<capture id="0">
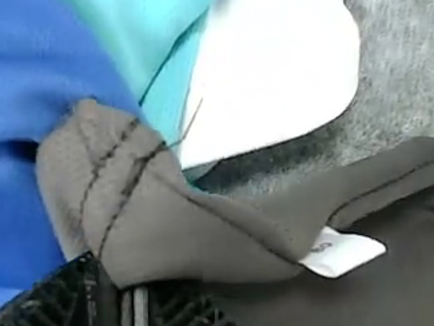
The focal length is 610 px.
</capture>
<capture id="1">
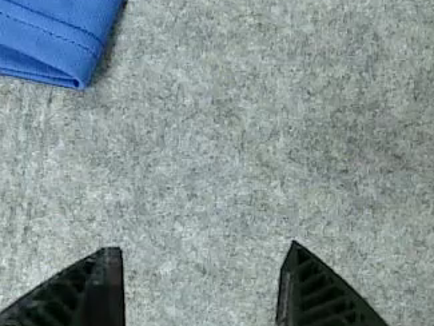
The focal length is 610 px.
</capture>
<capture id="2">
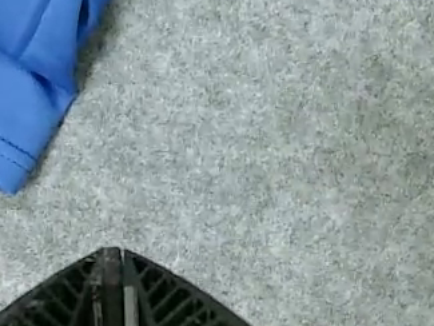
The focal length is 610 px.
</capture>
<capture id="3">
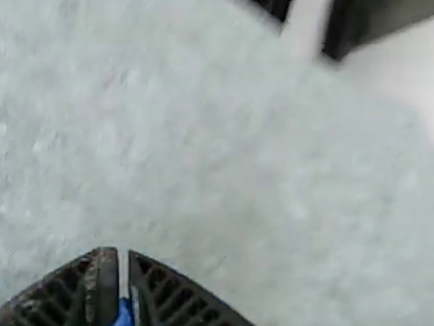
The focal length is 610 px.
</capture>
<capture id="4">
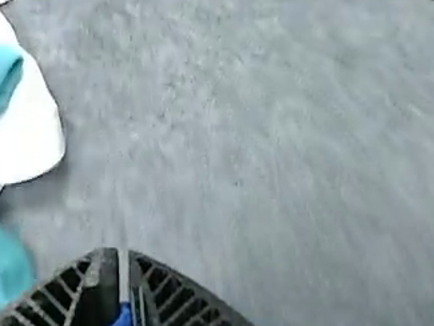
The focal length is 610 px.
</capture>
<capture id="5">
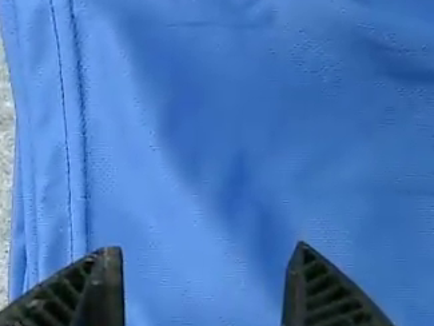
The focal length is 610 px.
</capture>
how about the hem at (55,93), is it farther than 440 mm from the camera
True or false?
False.
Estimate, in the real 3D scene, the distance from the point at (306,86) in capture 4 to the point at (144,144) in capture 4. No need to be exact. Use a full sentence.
The straight-line distance between the point at (306,86) in capture 4 and the point at (144,144) in capture 4 is 99 mm.
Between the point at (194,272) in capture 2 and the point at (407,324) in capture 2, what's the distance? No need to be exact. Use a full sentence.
Taking depth into account, the point at (194,272) in capture 2 and the point at (407,324) in capture 2 are 100 mm apart.
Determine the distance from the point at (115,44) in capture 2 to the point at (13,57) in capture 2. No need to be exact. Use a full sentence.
As the crow flies, the point at (115,44) in capture 2 to the point at (13,57) in capture 2 is 45 mm.
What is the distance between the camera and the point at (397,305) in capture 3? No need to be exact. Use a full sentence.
From the lens, the point at (397,305) in capture 3 is about 412 mm away.
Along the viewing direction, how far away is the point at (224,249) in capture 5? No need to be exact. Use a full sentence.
The estimated depth of the point at (224,249) in capture 5 from the camera is 219 mm.
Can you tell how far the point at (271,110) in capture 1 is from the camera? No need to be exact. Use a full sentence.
Seen from the camera, the point at (271,110) in capture 1 lies at a depth of 236 mm.
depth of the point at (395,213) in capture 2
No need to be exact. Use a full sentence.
The estimated depth of the point at (395,213) in capture 2 from the camera is 280 mm.
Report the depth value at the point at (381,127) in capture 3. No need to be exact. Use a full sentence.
The camera sees the point at (381,127) in capture 3 at a depth of 436 mm.
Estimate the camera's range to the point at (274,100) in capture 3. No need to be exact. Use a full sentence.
Seen from the camera, the point at (274,100) in capture 3 lies at a depth of 393 mm.
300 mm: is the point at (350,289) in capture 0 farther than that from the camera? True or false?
False.
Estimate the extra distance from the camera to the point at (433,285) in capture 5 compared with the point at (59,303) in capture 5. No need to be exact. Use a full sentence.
Along the depth axis, the point at (433,285) in capture 5 lies beyond the point at (59,303) in capture 5 by 129 mm.
